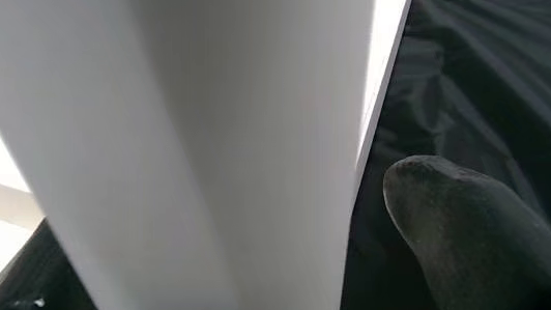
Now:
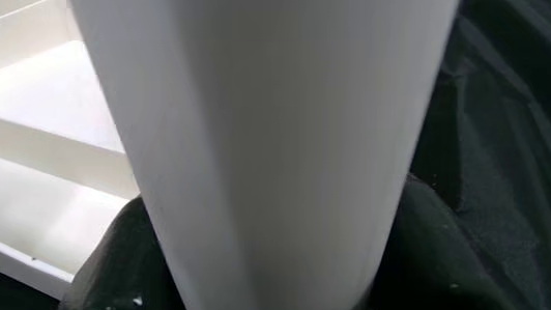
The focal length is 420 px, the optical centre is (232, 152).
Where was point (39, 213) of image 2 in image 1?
hidden
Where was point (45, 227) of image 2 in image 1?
hidden
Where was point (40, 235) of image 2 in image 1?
hidden
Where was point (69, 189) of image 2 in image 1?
hidden
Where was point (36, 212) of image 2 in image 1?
hidden
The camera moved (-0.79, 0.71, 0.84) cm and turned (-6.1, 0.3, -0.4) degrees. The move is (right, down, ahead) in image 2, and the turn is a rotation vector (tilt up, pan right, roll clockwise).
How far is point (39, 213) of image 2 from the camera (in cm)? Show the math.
Match in image 1: hidden, so can't triangulate
Depth ~ 21.3 cm
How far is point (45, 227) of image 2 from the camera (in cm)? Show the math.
Match in image 1: hidden, so can't triangulate
Depth ~ 20.6 cm
